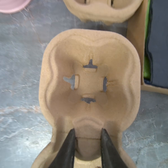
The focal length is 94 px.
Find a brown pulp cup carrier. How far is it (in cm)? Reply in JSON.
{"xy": [89, 81], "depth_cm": 14.1}
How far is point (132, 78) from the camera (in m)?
0.100
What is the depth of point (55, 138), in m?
0.090
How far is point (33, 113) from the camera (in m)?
0.155
